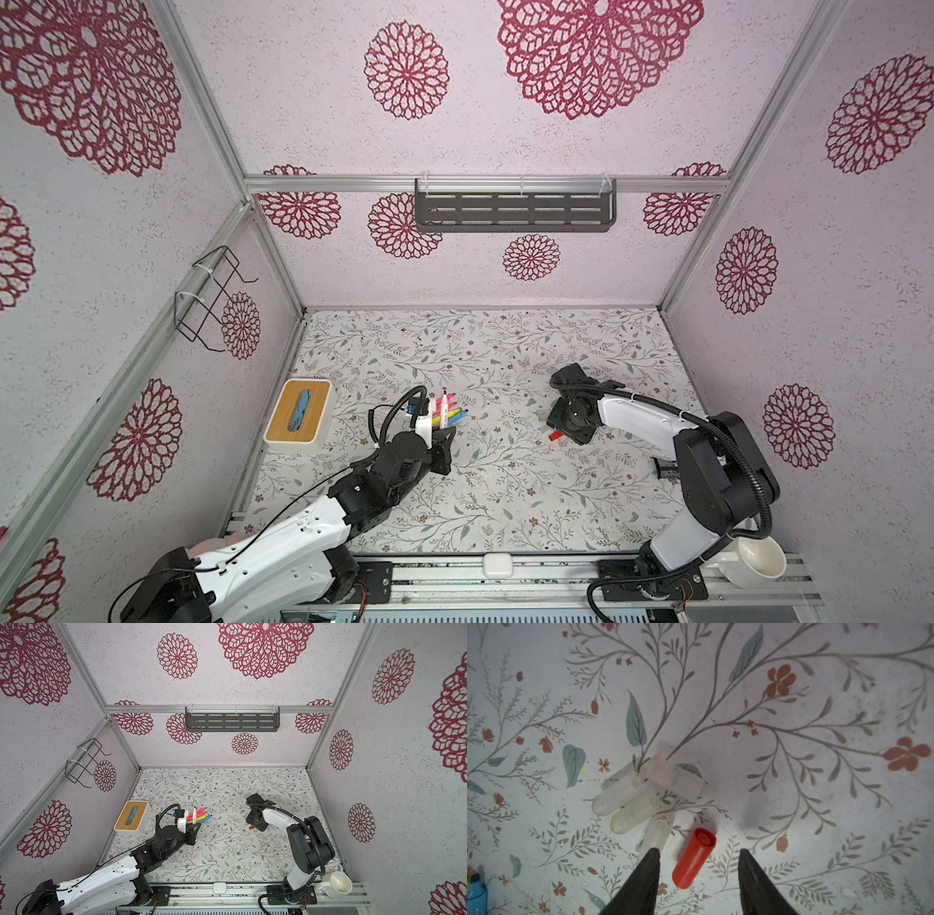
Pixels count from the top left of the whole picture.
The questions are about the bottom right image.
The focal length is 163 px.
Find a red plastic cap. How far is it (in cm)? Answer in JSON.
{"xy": [693, 858], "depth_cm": 10.6}
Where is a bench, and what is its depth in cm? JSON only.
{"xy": [820, 800], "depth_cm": 9.8}
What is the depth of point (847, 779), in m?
0.093
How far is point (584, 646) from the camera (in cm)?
10.4
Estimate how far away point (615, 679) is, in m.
0.105
